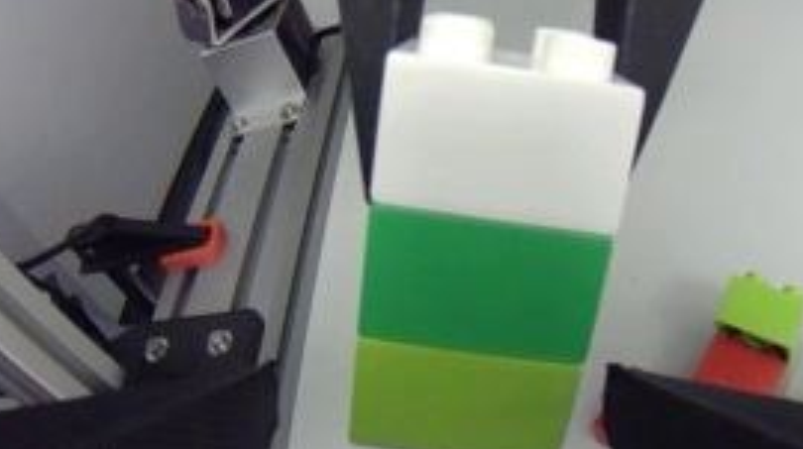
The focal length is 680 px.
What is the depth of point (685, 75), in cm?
41.5
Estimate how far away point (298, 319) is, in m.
0.352
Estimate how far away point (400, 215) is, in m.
0.084
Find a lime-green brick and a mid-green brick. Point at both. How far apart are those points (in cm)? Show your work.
Lime-green brick: at (474, 399), depth ≈ 9.1 cm
Mid-green brick: at (477, 280), depth ≈ 8.6 cm
Gap in the image plane ≈ 1.7 cm
Depth gap = 9.1 − 8.6 = 0.5 cm
Straight-line distance = √(gap in the image plane² + depth gap²) = √(1.7² + 0.5²) = 1.8 cm
